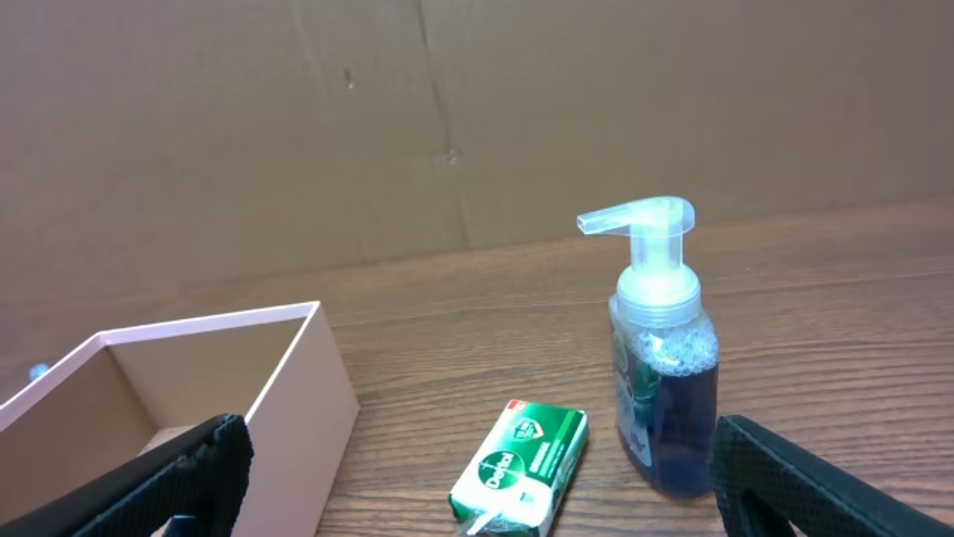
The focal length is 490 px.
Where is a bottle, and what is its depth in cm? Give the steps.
Location: (664, 333)
Edge pixels: (612, 359), (716, 339)
Apparent size = √((716 − 612)² + (359 − 339)²) = 106 px
Physical size ≈ 5.3 cm
Distance = focal length × physical size / apparent size = 490 × 5.3 / 106 = 24.5 cm
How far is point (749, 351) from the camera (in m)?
0.373
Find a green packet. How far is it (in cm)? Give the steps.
Location: (512, 485)
Edge pixels: (476, 453), (564, 491)
Apparent size = √((564 − 476)² + (491 − 453)²) = 96 px
Physical size ≈ 5.6 cm
Distance = focal length × physical size / apparent size = 490 × 5.6 / 96 = 28.6 cm
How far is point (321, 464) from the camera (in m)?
0.318
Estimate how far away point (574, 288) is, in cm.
50.8
